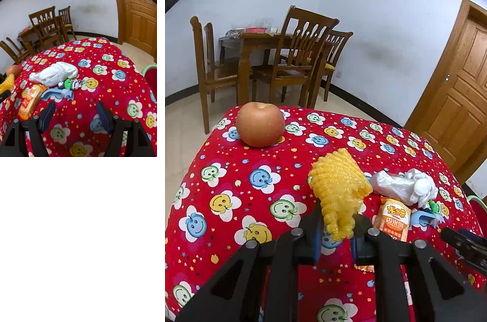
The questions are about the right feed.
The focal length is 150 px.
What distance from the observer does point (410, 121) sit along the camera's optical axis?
1.438 m

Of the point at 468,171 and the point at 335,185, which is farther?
the point at 468,171

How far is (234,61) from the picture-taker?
1.242 m

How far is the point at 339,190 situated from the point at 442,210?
225 millimetres

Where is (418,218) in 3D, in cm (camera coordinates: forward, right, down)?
(16.2, 11.9, 7.5)

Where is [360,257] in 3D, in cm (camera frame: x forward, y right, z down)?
(6.3, 1.6, 4.8)

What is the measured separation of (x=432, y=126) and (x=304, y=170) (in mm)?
1827

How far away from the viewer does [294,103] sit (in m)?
1.558

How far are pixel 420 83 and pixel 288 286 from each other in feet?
5.679

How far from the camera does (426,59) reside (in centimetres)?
102.5

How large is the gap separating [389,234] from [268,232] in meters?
0.124

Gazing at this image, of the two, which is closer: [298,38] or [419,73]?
[298,38]

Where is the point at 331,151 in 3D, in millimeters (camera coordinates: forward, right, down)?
(241, 9, -15)

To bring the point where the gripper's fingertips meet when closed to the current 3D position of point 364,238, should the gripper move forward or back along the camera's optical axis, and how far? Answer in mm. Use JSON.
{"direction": "back", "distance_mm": 56}

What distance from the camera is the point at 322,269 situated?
0.117 m

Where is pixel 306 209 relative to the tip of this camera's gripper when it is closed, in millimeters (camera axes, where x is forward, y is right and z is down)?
(31, -32, 15)

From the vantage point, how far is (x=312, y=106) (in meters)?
1.468

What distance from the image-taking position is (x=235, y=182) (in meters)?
0.159

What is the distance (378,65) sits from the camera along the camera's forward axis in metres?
1.431

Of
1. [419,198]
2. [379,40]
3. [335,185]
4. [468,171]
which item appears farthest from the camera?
[379,40]

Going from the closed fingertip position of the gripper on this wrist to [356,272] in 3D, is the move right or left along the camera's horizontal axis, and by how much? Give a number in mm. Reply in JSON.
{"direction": "right", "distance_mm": 19}

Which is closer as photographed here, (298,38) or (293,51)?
(298,38)

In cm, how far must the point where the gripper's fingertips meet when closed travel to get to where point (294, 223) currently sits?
5.3

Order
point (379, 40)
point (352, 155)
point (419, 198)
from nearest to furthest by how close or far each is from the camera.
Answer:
point (419, 198) → point (352, 155) → point (379, 40)

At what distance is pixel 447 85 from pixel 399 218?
5.937 feet

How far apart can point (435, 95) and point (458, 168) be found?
3.026ft

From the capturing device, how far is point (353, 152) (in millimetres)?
254
